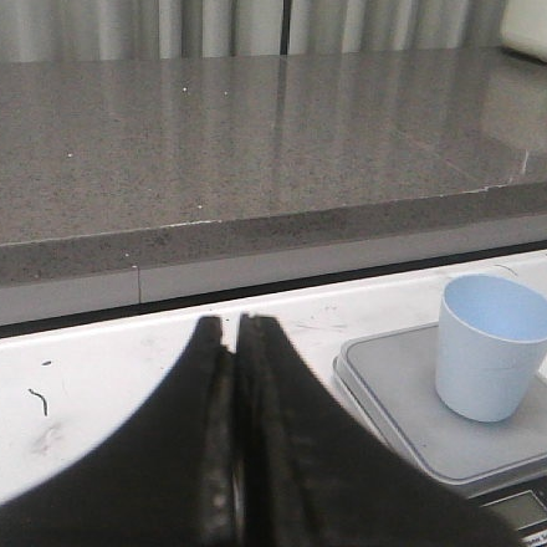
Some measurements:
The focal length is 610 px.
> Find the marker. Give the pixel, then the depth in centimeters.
No marker in view, so I can't say.
